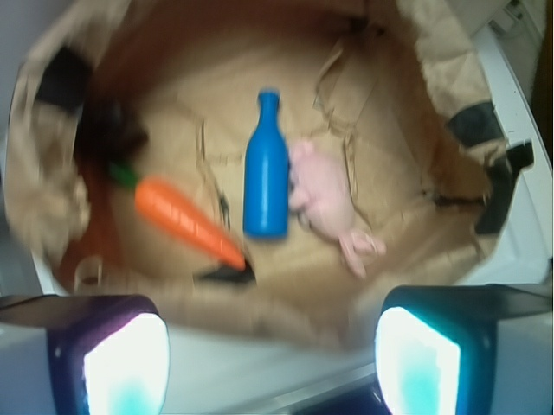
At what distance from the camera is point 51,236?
140 millimetres

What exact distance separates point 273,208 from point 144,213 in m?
0.10

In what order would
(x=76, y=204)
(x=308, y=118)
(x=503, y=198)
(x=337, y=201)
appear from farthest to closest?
(x=308, y=118) > (x=337, y=201) > (x=76, y=204) > (x=503, y=198)

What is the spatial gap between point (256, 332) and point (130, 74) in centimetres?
20.8

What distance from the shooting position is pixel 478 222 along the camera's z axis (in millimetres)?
111

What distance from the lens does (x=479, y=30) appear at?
0.23 meters

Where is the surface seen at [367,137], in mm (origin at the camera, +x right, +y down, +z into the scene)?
(84, -60, 229)

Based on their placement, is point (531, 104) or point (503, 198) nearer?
point (503, 198)

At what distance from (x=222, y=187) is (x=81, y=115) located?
0.11m

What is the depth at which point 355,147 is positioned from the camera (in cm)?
22.9

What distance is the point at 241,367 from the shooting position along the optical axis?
0.724 feet

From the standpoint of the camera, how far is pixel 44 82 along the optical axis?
0.14 meters

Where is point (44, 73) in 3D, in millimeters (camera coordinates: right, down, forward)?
(-114, -72, 137)

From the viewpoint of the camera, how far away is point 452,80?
0.436 feet

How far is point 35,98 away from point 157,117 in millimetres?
102

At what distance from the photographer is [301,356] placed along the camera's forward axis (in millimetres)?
220

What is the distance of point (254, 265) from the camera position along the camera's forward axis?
0.22 meters

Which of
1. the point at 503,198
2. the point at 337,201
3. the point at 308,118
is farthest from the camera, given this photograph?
the point at 308,118

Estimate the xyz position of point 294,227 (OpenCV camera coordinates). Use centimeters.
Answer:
(2.4, 1.3, 22.2)

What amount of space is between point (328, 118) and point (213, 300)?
17.9cm

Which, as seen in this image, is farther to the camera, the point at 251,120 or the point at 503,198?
the point at 251,120

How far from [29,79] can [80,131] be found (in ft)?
0.14
